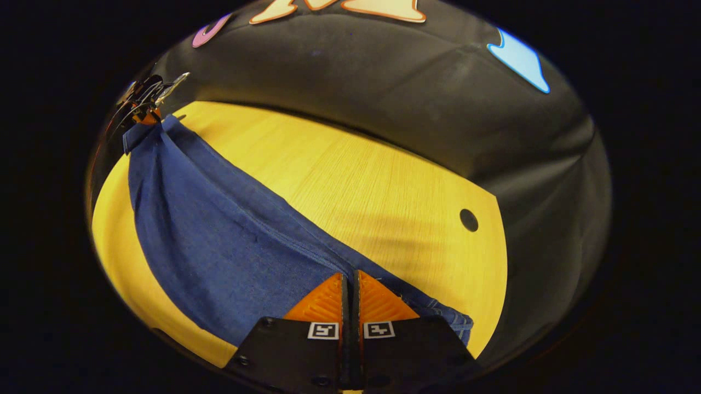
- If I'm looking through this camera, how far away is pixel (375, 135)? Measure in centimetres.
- Roughly 35.6 cm.
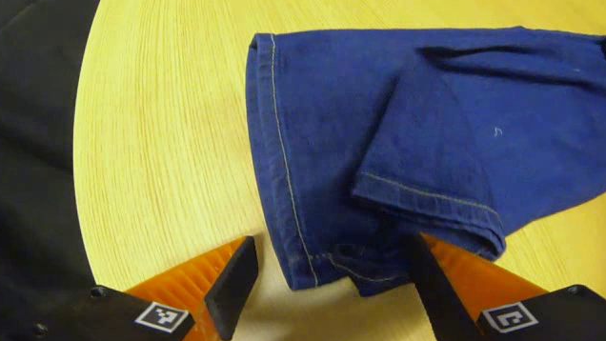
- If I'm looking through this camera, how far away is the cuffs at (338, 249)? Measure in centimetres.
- Roughly 14.8 cm.
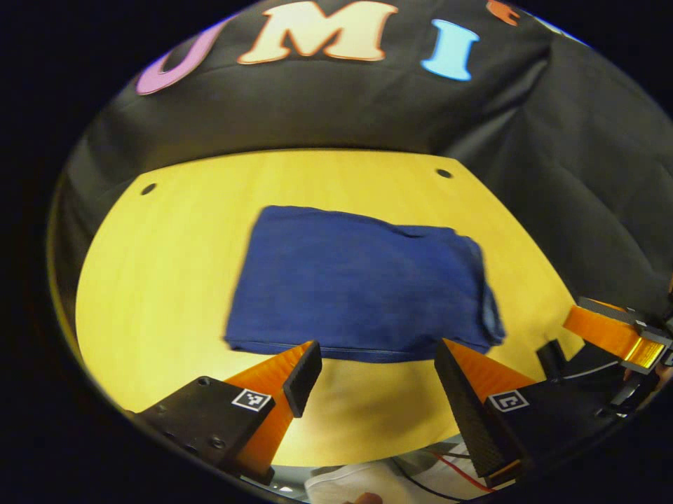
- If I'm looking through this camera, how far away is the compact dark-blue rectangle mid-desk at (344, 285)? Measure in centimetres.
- Roughly 27.8 cm.
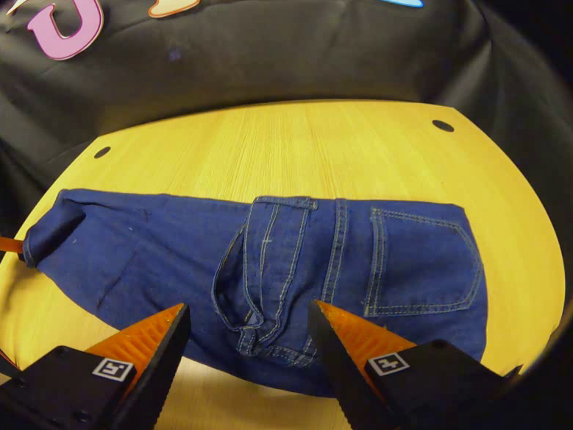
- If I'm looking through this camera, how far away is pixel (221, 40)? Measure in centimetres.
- Roughly 40.1 cm.
